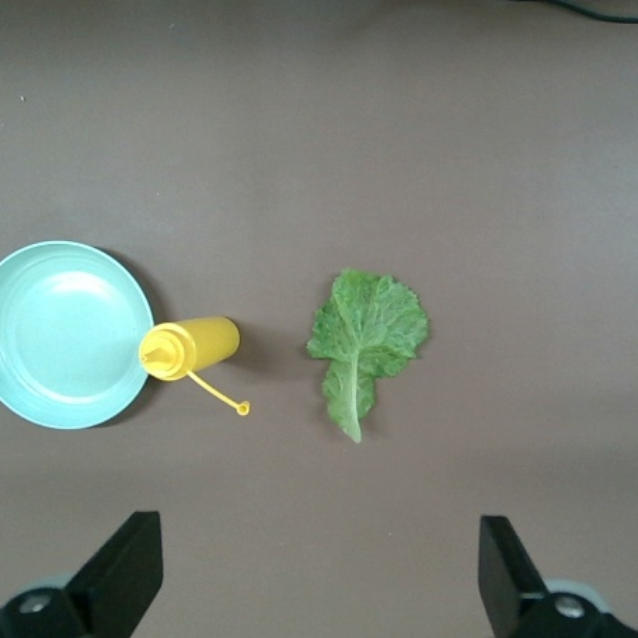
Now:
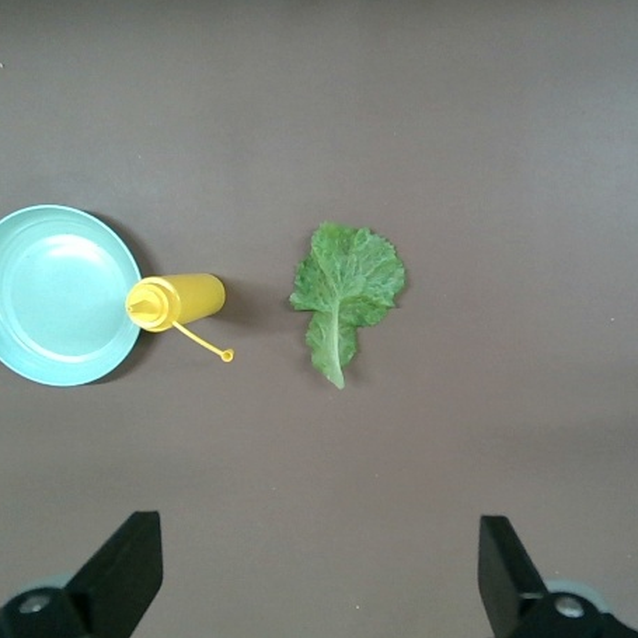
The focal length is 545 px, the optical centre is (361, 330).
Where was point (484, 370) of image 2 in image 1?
[507, 427]
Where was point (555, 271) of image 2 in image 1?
[583, 326]
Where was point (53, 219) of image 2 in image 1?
[65, 255]
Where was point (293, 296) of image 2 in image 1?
[311, 343]
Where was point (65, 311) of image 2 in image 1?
[71, 351]
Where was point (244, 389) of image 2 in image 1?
[255, 438]
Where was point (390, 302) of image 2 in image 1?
[411, 353]
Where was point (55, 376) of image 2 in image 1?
[57, 418]
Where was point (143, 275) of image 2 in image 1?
[156, 318]
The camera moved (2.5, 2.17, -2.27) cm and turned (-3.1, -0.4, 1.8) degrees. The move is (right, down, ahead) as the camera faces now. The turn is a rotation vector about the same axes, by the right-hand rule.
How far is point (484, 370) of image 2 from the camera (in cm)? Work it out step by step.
Match in image 1: (507, 427)
Lens distortion: small
Without the rotation = (507, 427) rotated by (3.1, 0.4, -1.8) degrees = (512, 392)
Shift in x = 512 - 484 = 28 px
Pixels from centre = 512 - 361 = 151 px
Depth = (focal length × move right - pixels from centre × move ahead) / shift = (545 × 2.5 - 151 × (-2.27)) / 28 = (1362.5 - (-342.77)) / 28 = 1705.27 / 28 = 60.9 cm
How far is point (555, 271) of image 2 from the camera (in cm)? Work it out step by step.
Match in image 1: (583, 326)
Lens distortion: small
Without the rotation = (583, 326) rotated by (3.1, 0.4, -1.8) degrees = (587, 289)
Shift in x = 587 - 555 = 32 px
Pixels from centre = 587 - 361 = 226 px
Depth = (focal length × move right - pixels from centre × move ahead) / shift = (545 × 2.5 - 226 × (-2.27)) / 32 = (1362.5 - (-513.02)) / 32 = 1875.52 / 32 = 58.6 cm
